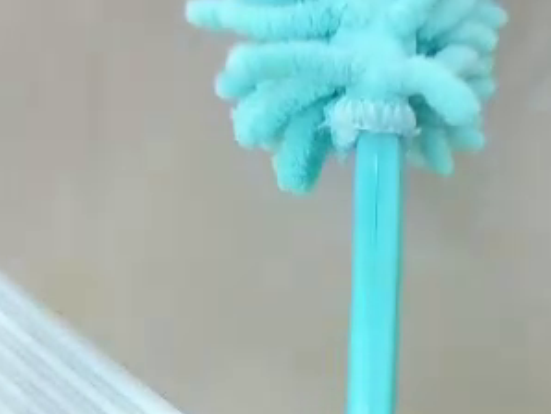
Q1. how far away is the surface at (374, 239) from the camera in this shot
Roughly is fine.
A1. Around 13cm.

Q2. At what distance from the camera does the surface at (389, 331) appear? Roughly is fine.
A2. I'd estimate 13cm.

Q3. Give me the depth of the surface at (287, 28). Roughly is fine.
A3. The camera is 14cm from the surface at (287, 28).

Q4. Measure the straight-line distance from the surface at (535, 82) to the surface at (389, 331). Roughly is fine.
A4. About 32cm, straight-line.

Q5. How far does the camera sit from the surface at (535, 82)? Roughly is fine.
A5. I'd estimate 40cm.

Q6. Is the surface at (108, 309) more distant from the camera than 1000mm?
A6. No

